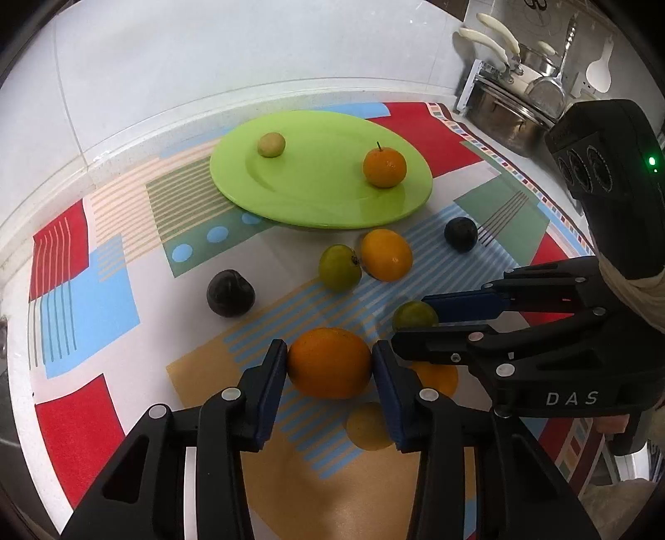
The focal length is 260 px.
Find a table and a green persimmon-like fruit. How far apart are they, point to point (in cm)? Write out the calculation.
Table: pixel (156, 294), depth ≈ 14.6 cm
Green persimmon-like fruit: pixel (340, 266), depth ≈ 15.0 cm
Difference across the image ≈ 12.7 cm
Depth difference = 15.0 - 14.6 = 0.4 cm
Distance = √(difference across the image² + depth difference²) = √(12.7² + 0.4²) = 12.7 cm
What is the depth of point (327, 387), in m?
0.102
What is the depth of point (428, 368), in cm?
11.9
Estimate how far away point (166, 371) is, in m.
0.122
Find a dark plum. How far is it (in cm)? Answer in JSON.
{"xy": [231, 293], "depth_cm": 13.3}
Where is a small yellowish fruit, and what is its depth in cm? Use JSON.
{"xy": [271, 145], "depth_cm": 21.9}
